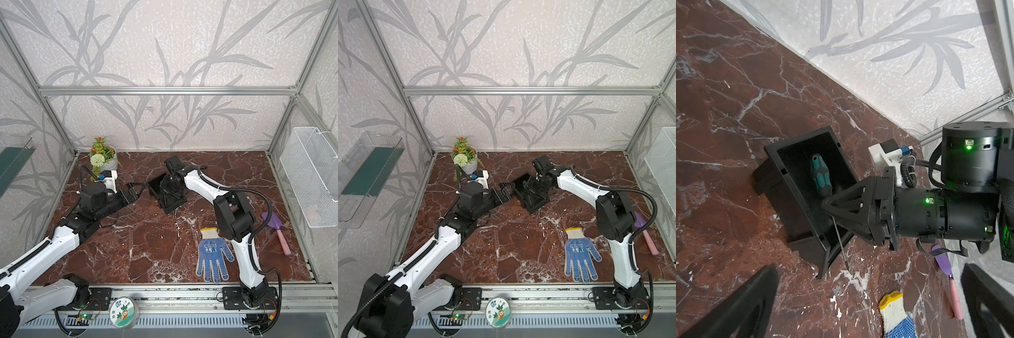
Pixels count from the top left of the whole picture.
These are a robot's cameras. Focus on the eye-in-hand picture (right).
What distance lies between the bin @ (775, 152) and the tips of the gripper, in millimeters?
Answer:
Around 189 mm
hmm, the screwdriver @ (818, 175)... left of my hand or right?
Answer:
Left
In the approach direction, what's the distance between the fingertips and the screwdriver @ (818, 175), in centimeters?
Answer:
Around 21.8 cm
